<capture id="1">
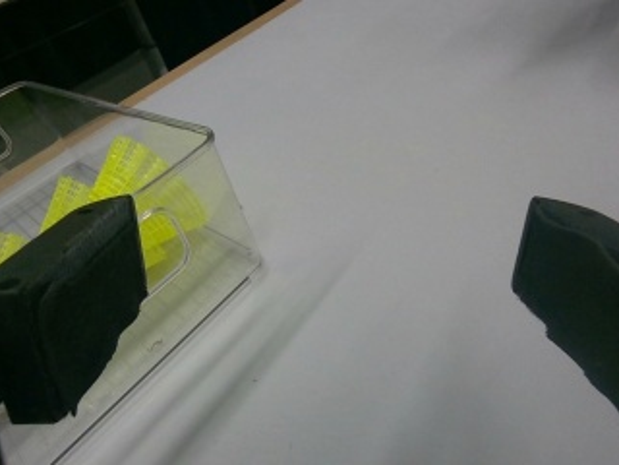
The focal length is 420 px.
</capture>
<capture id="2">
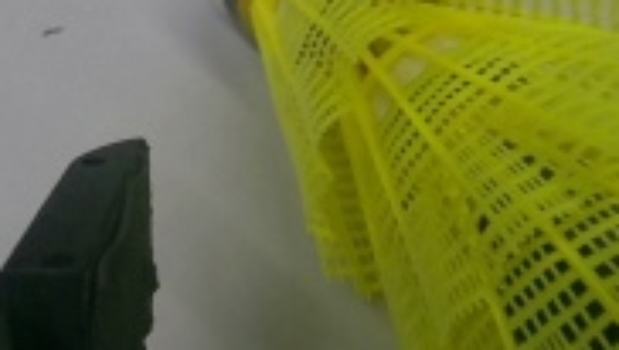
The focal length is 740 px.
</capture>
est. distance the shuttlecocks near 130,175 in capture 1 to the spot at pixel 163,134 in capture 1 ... 26 millimetres
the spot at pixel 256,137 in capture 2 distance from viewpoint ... 145 millimetres
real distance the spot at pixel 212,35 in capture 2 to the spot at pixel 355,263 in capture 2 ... 63 millimetres
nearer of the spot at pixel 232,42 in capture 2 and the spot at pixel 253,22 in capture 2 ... the spot at pixel 253,22 in capture 2
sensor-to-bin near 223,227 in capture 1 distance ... 187 millimetres
